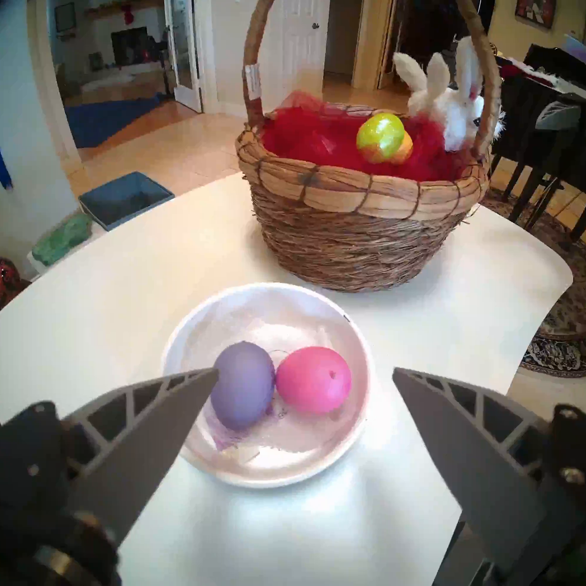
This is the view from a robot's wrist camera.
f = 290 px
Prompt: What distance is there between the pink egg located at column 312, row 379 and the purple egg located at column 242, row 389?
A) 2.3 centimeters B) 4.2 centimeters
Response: B

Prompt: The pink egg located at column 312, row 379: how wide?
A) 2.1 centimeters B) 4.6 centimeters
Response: B

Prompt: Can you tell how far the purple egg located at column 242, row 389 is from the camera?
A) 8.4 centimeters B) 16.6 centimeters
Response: B

